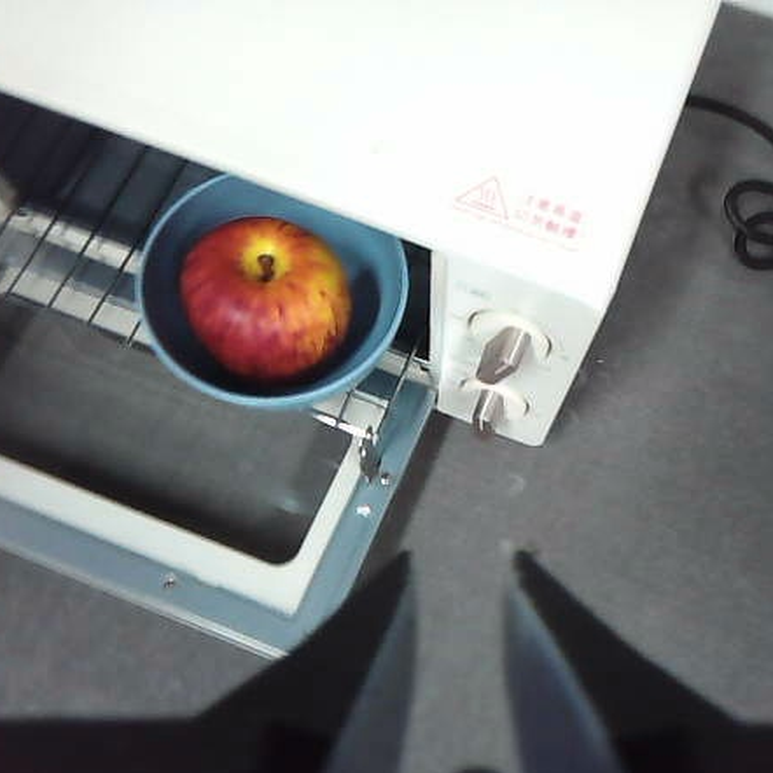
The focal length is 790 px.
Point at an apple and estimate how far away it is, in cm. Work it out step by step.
Pixel: (266, 298)
Edge pixels: (222, 226), (311, 368)
Size in the image = sqrt((311 - 222)**2 + (368 - 226)**2) = 168 px
Physical size ~ 7.2 cm
Distance from the camera = focal length * physical size / size in the image = 790 * 7.2 / 168 = 33.9 cm
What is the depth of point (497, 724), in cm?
42.5
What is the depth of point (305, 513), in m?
0.46
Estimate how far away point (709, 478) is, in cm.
47.6
